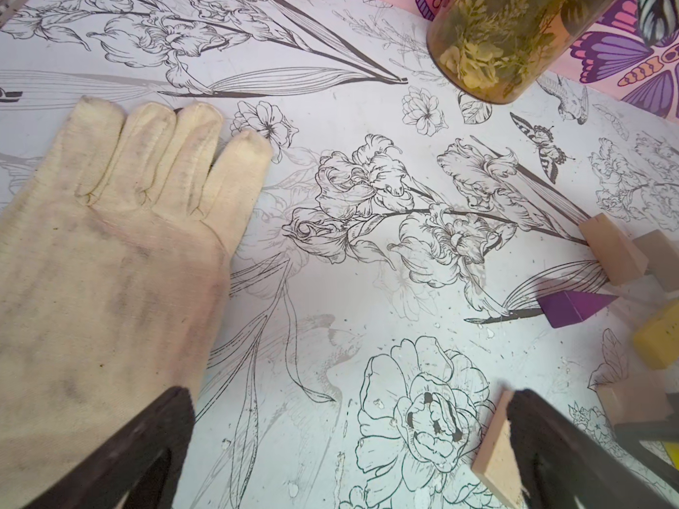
- which way to nudge the arm for the beige glove at [68, 264], left or right
- left
- If I'm looking through this camera, how far away is the beige glove at [68, 264]?
- 19.0 centimeters
